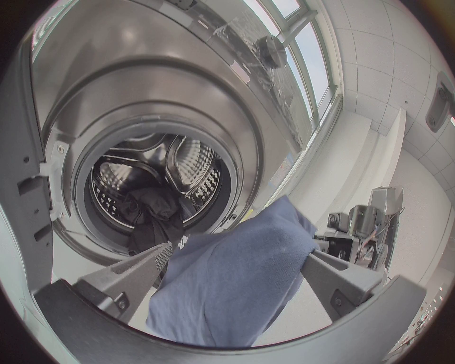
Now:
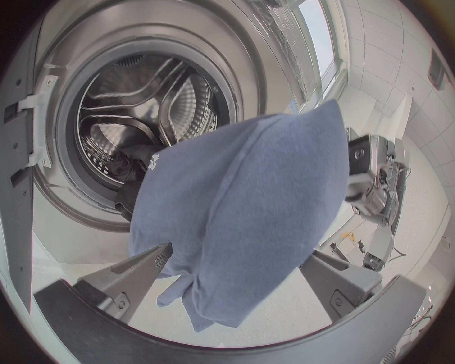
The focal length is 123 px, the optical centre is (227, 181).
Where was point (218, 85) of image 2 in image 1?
[220, 156]
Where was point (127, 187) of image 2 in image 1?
[137, 233]
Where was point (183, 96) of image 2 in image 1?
[188, 141]
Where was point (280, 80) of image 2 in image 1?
[277, 140]
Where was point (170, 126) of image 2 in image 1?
[175, 169]
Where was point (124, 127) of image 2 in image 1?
[132, 167]
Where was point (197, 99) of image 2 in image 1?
[201, 145]
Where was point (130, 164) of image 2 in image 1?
[139, 207]
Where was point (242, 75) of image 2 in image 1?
[242, 143]
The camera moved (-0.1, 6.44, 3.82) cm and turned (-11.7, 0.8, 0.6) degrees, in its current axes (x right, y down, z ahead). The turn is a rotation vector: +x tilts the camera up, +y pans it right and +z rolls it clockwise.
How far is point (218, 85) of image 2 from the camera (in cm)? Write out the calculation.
Match in image 1: (220, 156)
Lens distortion: too large to triangulate
Depth ≈ 15.8 cm
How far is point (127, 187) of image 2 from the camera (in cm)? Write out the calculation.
Match in image 1: (137, 233)
Lens distortion: too large to triangulate
Depth ≈ 23.0 cm
